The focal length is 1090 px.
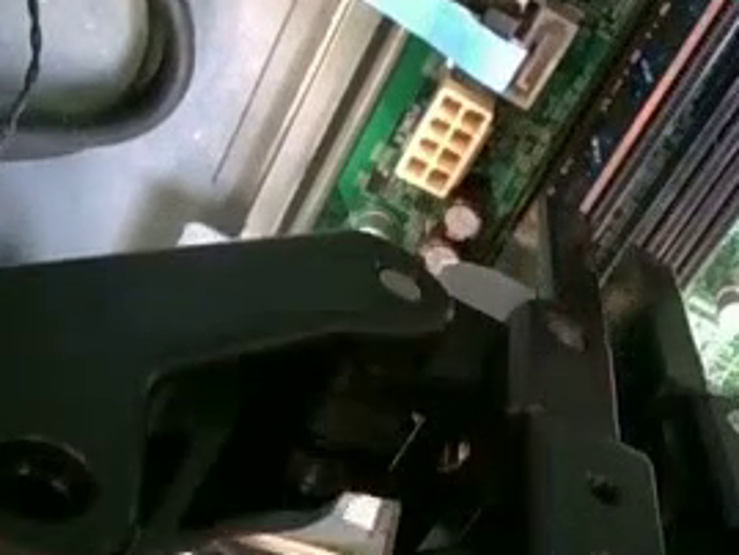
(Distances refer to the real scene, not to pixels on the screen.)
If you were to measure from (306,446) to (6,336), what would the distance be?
0.034 m

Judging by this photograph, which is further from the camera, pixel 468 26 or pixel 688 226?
pixel 688 226

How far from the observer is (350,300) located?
10.4 cm

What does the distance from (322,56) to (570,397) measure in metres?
0.121

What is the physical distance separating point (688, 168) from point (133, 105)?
0.346ft

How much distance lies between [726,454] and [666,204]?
0.092m

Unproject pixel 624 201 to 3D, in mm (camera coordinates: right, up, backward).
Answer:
(48, 14, -199)

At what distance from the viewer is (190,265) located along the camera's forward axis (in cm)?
9.9

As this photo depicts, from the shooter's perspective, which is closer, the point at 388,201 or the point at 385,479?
the point at 385,479

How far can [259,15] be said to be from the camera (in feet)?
0.696

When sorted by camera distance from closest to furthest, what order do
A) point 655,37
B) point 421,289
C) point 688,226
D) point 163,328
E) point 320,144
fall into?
point 163,328, point 421,289, point 655,37, point 688,226, point 320,144

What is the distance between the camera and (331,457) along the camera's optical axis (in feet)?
0.350

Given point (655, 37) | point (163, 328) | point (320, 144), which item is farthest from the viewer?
point (320, 144)

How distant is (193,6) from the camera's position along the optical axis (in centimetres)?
21.3

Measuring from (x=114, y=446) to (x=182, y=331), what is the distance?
16mm

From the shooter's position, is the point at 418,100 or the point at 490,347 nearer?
the point at 490,347

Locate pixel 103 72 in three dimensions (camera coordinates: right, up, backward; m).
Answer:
(-0.051, 0.040, -0.223)

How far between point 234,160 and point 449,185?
0.053 m

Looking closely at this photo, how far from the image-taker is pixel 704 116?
18.7 centimetres

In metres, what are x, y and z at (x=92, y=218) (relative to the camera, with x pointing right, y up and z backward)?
(-0.057, 0.012, -0.238)

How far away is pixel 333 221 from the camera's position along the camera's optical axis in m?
0.213

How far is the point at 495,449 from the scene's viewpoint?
0.103 meters

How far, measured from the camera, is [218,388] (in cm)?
9.0
